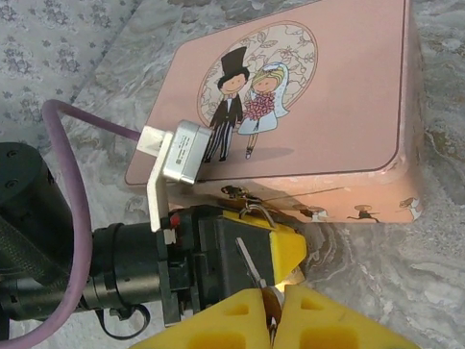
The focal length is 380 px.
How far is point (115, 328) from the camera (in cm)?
37.0
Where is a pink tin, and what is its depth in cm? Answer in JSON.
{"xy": [307, 92], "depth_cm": 27.4}
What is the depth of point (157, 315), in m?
0.35
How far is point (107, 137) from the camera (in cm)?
55.3
